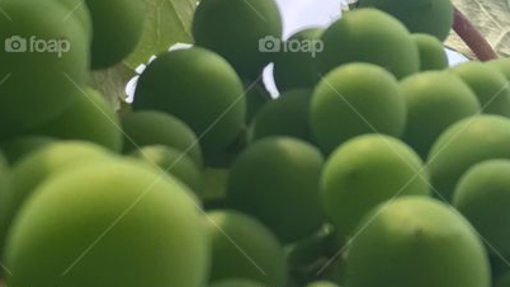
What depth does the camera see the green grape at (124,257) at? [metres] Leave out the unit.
0.168
